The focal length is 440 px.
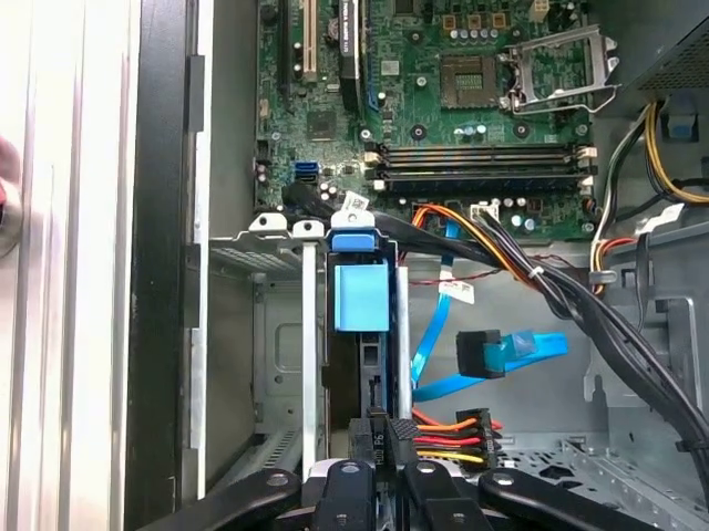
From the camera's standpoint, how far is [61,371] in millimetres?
338

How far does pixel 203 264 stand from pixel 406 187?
0.564ft

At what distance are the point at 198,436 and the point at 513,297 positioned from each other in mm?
245

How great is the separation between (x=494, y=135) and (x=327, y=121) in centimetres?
12.3

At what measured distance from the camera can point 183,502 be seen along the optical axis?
15.8 centimetres

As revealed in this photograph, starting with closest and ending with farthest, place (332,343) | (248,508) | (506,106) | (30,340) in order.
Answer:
(248,508) → (332,343) → (506,106) → (30,340)

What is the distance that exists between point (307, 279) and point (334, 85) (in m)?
0.20

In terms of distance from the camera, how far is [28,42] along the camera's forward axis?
36.5 cm

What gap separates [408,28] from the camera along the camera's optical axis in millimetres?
330

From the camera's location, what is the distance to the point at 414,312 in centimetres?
31.9

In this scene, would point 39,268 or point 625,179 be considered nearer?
point 625,179

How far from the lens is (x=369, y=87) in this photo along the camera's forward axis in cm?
31.5

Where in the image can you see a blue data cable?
(503, 353)

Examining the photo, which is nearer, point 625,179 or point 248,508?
point 248,508

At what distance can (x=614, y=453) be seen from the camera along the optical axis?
0.29 meters

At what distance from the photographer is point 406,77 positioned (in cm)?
32.7

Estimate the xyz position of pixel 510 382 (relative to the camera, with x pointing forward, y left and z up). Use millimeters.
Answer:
(321, -116, -82)

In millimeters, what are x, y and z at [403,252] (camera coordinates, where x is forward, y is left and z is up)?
(266, -31, 11)
